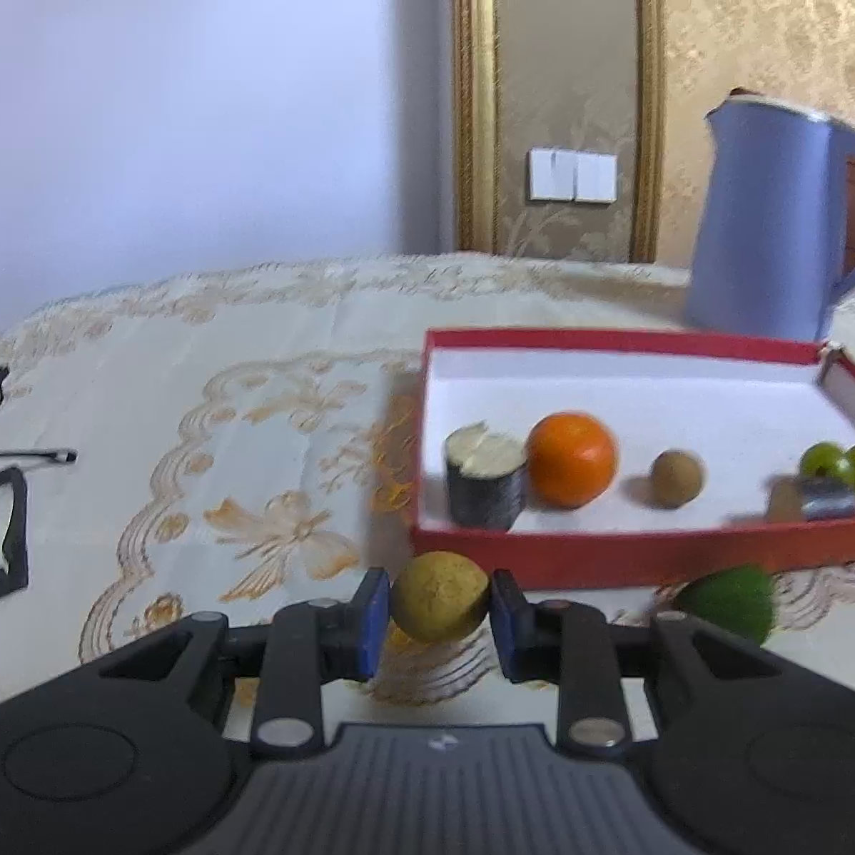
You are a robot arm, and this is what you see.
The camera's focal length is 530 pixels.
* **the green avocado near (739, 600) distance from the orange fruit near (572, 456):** 9.5 cm
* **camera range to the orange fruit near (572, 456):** 22.5 cm
